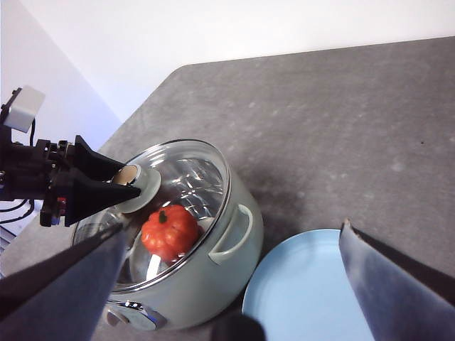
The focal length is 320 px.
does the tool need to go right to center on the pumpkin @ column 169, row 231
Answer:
No
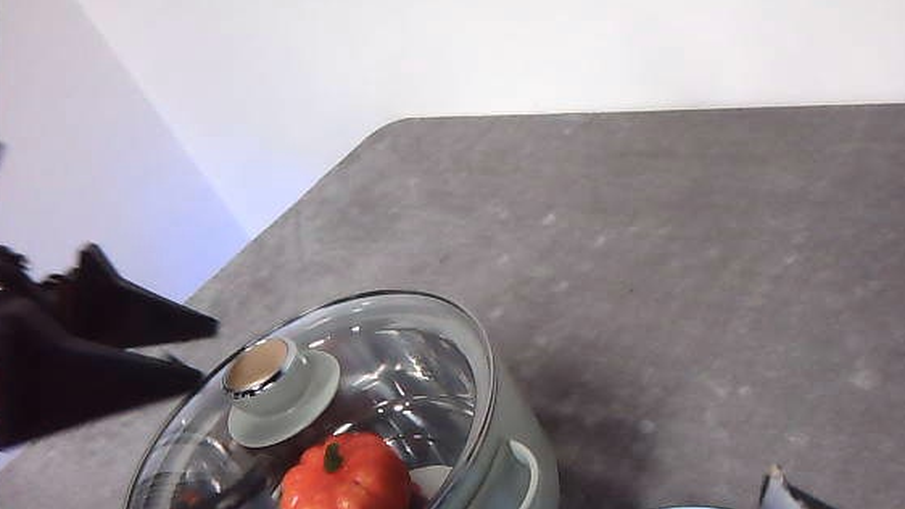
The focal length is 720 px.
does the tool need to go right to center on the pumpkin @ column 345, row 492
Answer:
No
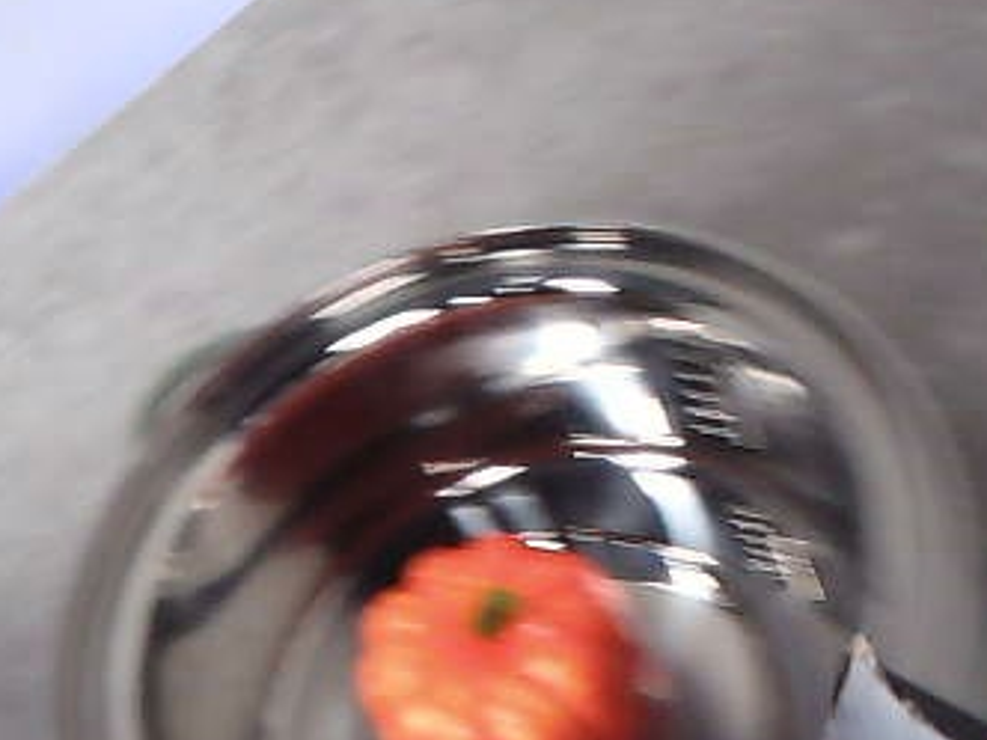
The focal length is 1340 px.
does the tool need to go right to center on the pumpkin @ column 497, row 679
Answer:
Yes
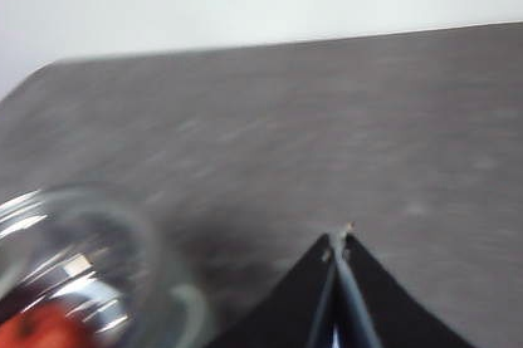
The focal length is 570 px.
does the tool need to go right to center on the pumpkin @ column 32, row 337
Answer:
No
